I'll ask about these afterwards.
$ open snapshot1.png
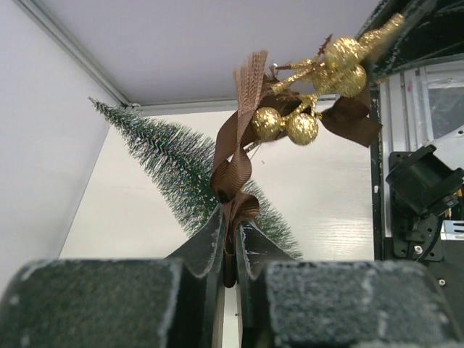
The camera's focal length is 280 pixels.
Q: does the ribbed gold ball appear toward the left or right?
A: right
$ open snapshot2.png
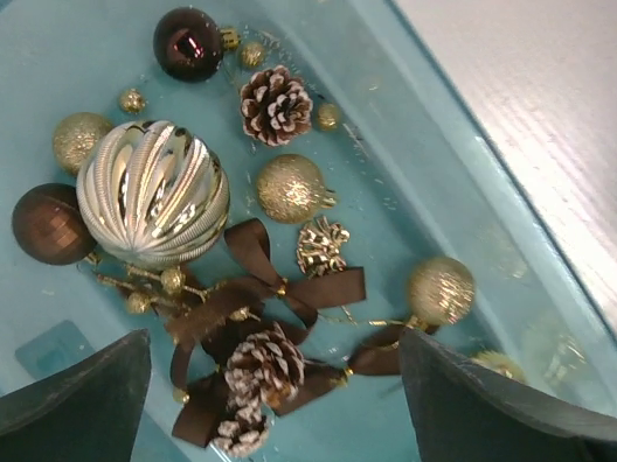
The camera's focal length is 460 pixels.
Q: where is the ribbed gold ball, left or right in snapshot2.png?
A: left
